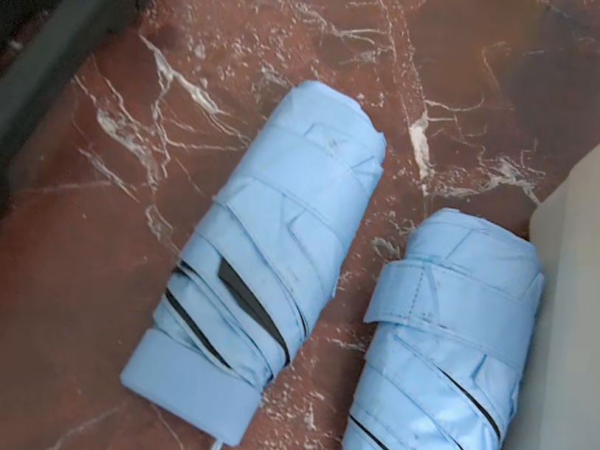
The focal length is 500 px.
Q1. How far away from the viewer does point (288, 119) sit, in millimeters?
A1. About 237 mm from the camera.

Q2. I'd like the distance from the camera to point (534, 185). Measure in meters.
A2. 0.316 m from the camera.

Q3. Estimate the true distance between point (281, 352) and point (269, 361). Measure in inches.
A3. Just about 0.3 in.

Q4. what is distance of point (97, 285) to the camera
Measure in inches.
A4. It's 8.8 in away.

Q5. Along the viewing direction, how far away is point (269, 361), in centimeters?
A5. Approximately 20.3 cm.

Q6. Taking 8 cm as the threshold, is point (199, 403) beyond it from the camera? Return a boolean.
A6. True

